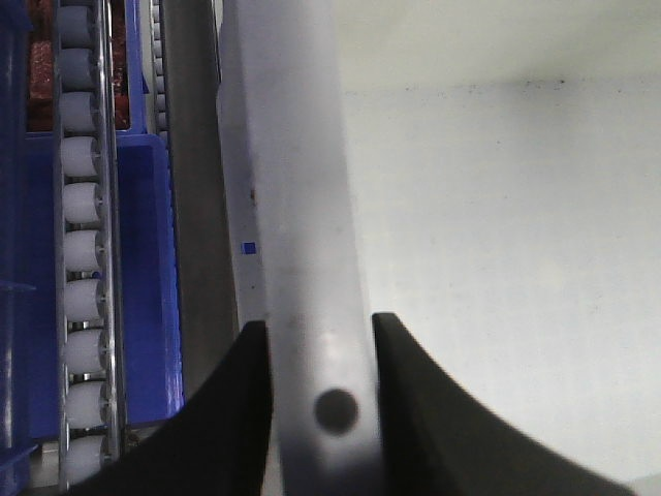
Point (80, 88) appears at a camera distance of 36.1 centimeters.
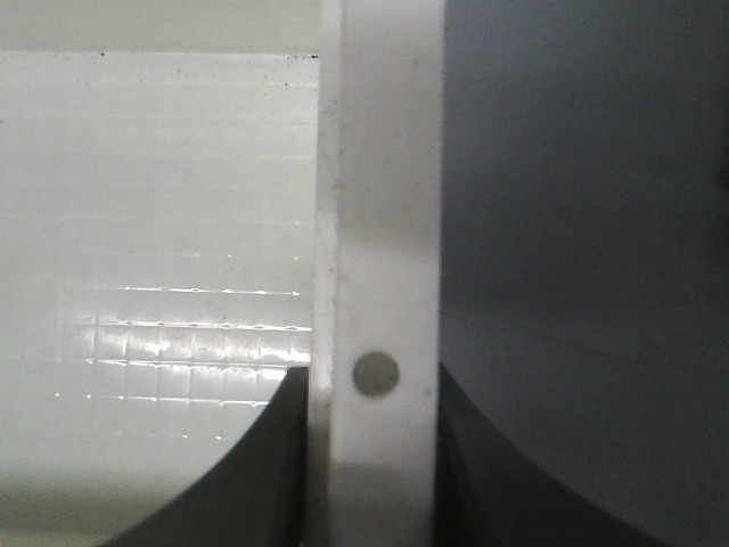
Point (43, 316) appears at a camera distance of 40.8 centimeters.
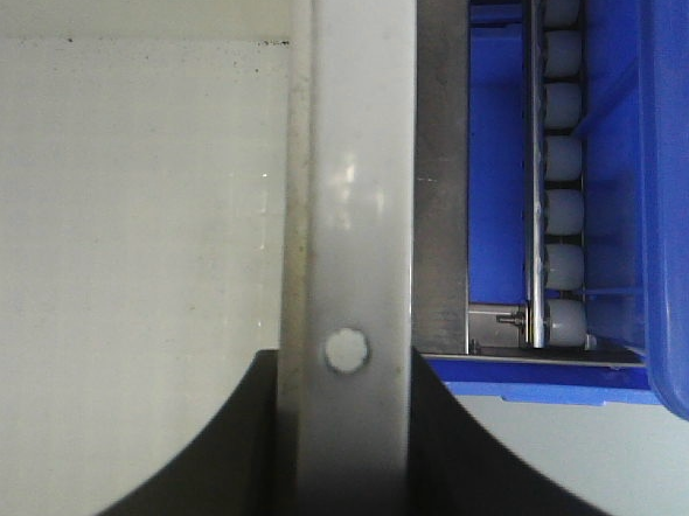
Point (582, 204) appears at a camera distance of 35.1 centimeters.
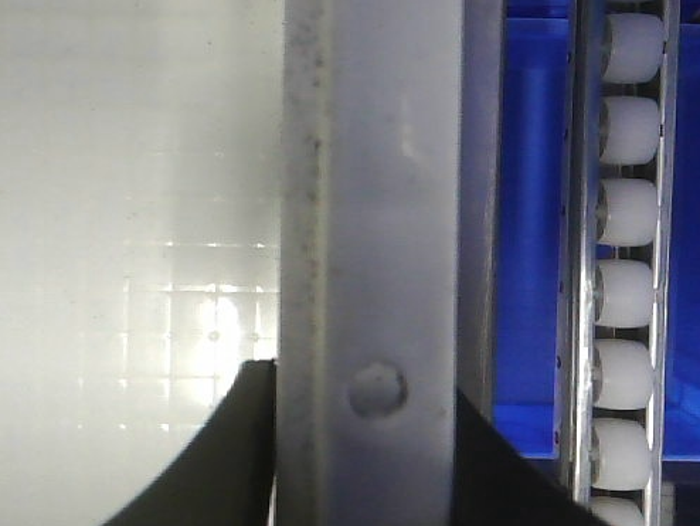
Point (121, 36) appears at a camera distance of 28.3 centimeters.
